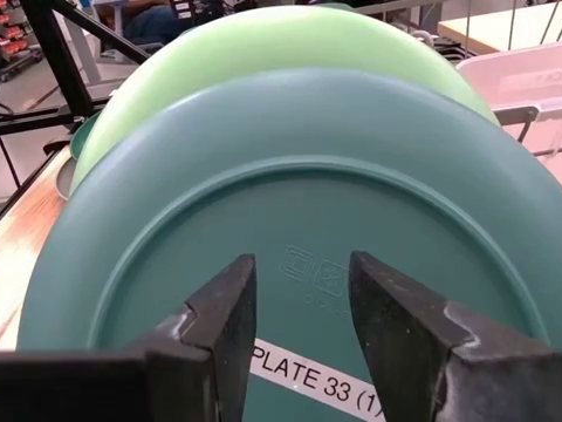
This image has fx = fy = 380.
<question>Which is closer: the surface at (519, 120), the surface at (249, 246)?</question>
<answer>surface at (249, 246)</answer>
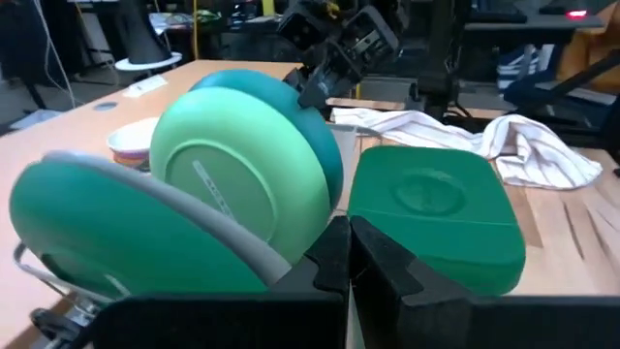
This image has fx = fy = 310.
<question>Which is closer: the surface at (356, 208), the surface at (418, 281)?</question>
<answer>surface at (418, 281)</answer>
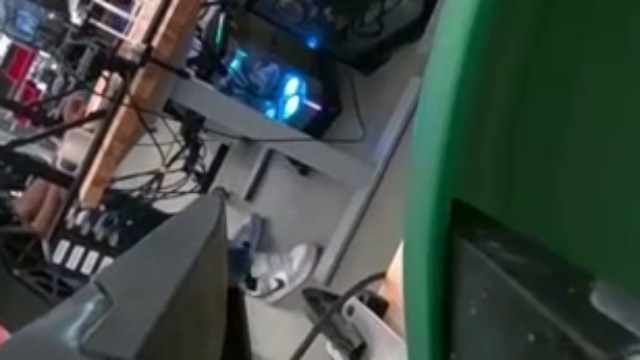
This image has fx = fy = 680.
<question>Which is closer: the surface at (119, 96), the surface at (323, 221)?</question>
<answer>surface at (119, 96)</answer>
